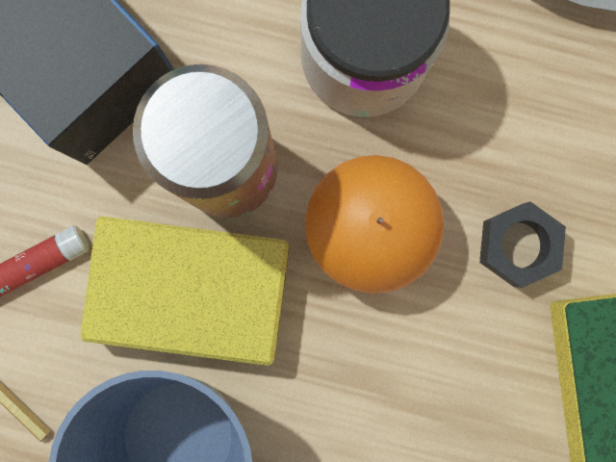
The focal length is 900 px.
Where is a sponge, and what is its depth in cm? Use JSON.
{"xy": [185, 291], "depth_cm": 44.9}
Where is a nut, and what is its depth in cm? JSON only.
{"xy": [548, 244], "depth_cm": 46.6}
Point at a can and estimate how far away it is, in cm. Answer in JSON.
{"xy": [207, 140], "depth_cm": 34.9}
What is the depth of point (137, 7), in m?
0.487
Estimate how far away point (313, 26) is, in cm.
39.1
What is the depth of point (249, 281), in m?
0.450
